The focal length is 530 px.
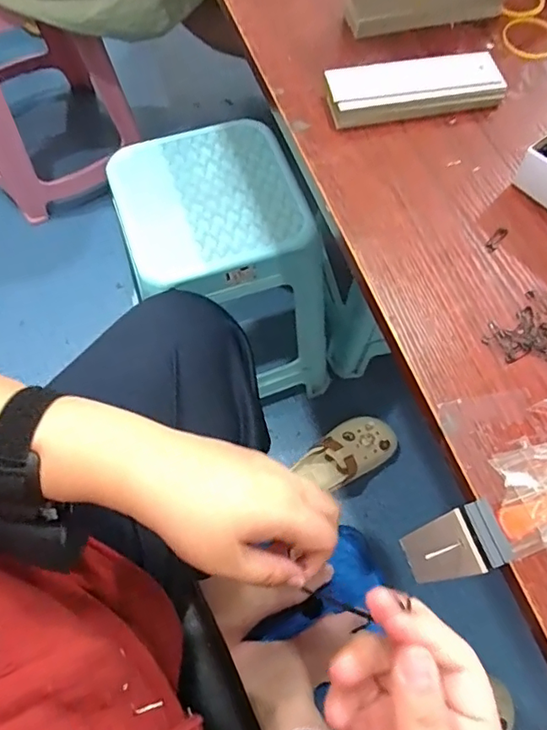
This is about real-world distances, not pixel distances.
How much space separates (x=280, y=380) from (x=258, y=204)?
345 mm

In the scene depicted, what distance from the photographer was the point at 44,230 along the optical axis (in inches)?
52.23

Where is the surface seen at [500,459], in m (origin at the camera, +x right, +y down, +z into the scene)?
(0.123, 0.051, 0.279)

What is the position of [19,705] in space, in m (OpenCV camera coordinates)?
(-0.100, 0.134, 0.203)

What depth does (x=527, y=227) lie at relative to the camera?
1.156 ft

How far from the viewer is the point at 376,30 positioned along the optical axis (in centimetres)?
43.2

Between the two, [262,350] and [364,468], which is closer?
[364,468]

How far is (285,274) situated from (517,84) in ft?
1.210

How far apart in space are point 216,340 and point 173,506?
18.0 cm

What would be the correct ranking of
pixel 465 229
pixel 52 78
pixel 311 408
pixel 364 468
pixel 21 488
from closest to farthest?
pixel 21 488 < pixel 465 229 < pixel 364 468 < pixel 311 408 < pixel 52 78

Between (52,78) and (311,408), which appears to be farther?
(52,78)

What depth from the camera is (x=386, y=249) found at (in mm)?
340

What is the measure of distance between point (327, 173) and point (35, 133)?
141.5 centimetres

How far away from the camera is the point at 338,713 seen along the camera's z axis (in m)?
0.219

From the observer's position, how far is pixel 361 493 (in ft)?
3.321

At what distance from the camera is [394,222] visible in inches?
13.82

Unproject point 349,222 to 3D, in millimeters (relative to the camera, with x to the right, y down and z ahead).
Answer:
(50, -93, 348)

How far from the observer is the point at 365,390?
110.1 centimetres

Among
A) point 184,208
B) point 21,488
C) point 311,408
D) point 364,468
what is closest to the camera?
point 21,488

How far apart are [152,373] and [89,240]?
978 mm

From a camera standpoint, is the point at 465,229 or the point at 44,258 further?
the point at 44,258

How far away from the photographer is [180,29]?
4.498ft

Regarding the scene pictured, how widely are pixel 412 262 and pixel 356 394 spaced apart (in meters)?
0.783
